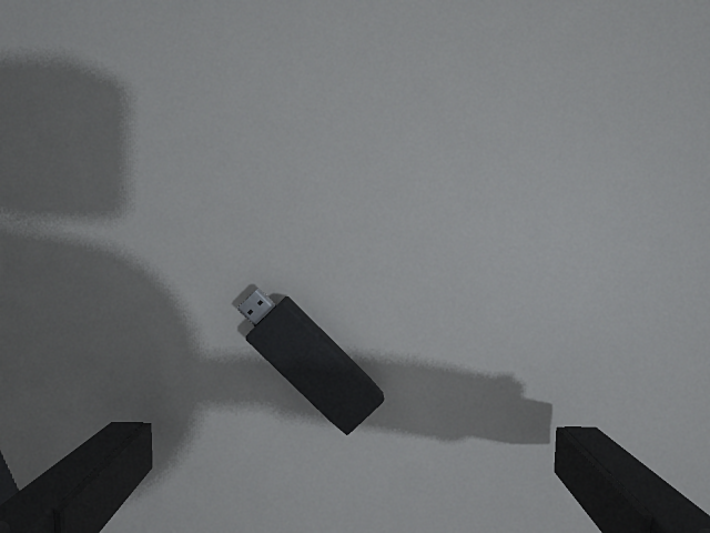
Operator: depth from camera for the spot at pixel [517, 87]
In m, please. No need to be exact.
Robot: around 0.13 metres
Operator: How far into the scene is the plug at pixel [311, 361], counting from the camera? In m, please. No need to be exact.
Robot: around 0.13 metres
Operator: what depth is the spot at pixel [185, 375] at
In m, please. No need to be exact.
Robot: around 0.13 metres
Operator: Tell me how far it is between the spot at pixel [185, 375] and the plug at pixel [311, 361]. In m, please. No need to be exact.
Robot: around 0.04 metres
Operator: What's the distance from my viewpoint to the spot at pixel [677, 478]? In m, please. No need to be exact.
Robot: around 0.14 metres
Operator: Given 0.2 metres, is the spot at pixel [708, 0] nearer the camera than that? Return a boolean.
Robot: true
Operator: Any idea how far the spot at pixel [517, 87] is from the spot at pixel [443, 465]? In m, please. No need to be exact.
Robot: around 0.11 metres
